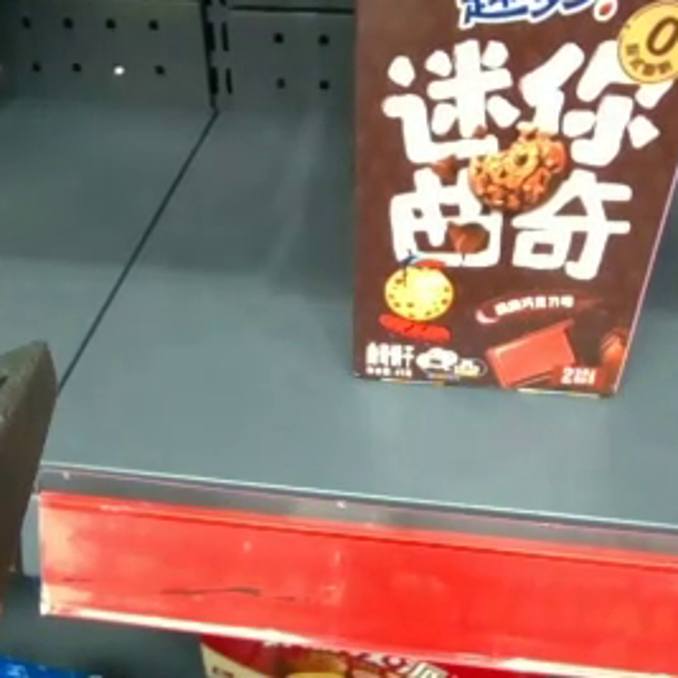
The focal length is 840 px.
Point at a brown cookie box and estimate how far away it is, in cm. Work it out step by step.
Position in the image: (531, 158)
Edge pixels: (355, 164), (675, 167)
Size in pixels = sqrt((675 - 355)^2 + (167 - 164)^2) = 320 px
Actual size: about 8.3 cm
Distance = focal length * actual size / size in pixels = 840 * 8.3 / 320 = 21.8 cm
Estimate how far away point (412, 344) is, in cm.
26.6
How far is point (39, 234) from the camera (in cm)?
35.6
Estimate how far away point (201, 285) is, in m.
0.324
